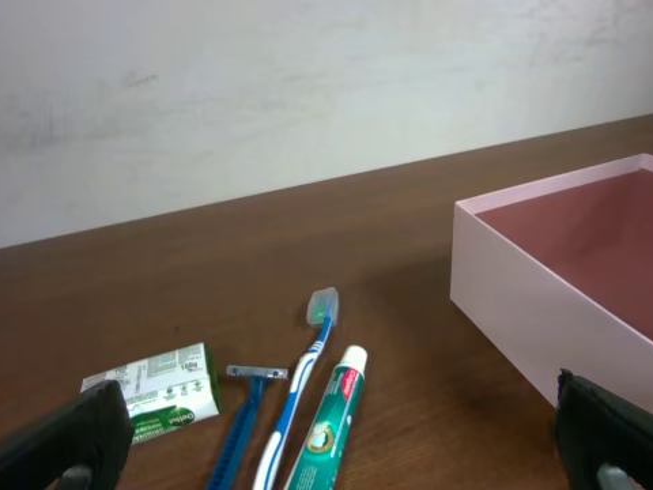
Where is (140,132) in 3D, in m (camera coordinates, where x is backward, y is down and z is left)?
(-0.549, -0.137, 0.227)

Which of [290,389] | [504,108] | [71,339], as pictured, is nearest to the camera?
[290,389]

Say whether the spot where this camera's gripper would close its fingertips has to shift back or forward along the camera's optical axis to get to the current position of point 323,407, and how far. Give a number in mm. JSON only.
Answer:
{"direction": "forward", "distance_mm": 182}

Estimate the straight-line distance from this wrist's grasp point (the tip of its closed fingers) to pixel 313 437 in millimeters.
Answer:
183

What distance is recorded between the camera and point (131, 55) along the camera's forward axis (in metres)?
0.507

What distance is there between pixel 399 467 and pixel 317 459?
0.162 feet

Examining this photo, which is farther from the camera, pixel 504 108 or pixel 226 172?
pixel 504 108

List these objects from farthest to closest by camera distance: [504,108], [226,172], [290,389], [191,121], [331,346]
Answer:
[504,108] → [226,172] → [191,121] → [331,346] → [290,389]

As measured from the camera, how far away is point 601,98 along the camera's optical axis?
2.286ft

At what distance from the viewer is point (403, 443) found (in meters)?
0.269

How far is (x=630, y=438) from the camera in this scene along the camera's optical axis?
0.069m

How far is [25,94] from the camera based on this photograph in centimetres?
50.0

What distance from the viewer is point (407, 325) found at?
0.359 meters

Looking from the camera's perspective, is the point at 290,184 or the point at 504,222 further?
the point at 290,184

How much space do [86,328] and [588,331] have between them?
0.402 metres

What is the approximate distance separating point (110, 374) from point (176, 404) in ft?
0.190

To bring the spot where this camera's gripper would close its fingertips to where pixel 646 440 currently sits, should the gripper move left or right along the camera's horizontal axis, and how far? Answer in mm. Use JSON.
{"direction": "right", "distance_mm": 46}

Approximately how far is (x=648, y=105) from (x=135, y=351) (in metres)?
0.858

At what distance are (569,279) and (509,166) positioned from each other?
10.74 inches

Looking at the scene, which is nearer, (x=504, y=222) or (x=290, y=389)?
(x=290, y=389)

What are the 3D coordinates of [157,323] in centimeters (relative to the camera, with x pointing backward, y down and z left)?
(-40.3, 7.1, 15.2)

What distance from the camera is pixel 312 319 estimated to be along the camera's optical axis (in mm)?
365

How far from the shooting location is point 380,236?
19.24 inches

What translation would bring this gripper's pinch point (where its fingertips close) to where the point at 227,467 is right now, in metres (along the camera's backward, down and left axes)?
(-0.168, 0.098, 0.062)

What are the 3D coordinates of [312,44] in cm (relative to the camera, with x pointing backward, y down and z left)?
(-55.0, -25.0, 1.8)

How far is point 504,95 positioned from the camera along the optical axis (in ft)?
2.135

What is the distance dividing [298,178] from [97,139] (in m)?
0.255
